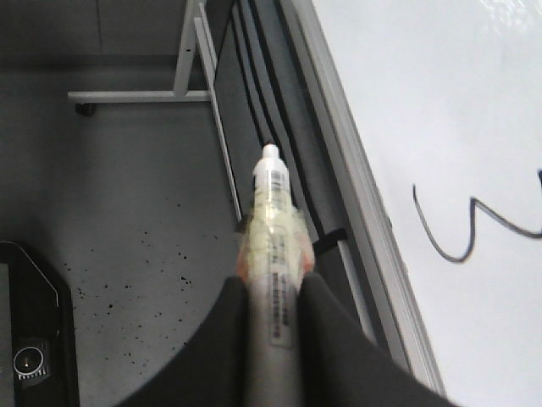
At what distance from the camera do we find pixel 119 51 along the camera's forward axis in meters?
1.124

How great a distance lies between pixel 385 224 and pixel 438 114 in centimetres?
9.0

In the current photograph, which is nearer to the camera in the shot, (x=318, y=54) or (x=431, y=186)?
(x=431, y=186)

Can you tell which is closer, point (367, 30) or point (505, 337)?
point (505, 337)

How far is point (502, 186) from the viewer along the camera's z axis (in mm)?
272

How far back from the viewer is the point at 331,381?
6.8cm

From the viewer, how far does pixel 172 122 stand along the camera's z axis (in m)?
1.235

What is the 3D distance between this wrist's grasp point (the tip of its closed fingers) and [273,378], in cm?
2.8

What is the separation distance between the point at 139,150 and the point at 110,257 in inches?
12.24

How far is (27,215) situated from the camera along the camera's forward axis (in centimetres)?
102.2

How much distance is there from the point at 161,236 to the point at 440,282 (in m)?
0.912

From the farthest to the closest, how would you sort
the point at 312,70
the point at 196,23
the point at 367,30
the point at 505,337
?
1. the point at 196,23
2. the point at 312,70
3. the point at 367,30
4. the point at 505,337

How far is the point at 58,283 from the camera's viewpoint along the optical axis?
892 mm

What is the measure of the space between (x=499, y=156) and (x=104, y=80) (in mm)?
1151

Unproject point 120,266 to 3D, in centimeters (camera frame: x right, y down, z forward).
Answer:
(-38.4, 18.0, 104.1)

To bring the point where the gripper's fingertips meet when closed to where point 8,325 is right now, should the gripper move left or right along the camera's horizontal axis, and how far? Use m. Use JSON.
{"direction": "left", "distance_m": 0.476}

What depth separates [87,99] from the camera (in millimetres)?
1129

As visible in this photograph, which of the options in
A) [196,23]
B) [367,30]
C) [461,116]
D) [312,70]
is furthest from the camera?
[196,23]

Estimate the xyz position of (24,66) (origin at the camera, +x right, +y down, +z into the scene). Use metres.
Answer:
(-0.670, -0.343, 1.123)

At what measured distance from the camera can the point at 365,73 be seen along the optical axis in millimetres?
343

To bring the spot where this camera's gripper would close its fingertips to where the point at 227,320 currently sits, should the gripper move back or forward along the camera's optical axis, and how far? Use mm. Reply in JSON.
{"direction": "back", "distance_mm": 28}

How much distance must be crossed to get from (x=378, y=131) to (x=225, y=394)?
0.294m

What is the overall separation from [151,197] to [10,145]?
1.215 ft

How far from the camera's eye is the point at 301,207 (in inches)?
19.46

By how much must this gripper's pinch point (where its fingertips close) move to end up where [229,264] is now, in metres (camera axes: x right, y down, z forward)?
(-0.123, 0.158, 1.015)

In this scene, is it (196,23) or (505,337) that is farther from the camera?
(196,23)

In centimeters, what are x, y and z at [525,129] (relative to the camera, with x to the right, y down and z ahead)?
(16.0, -4.2, 26.7)
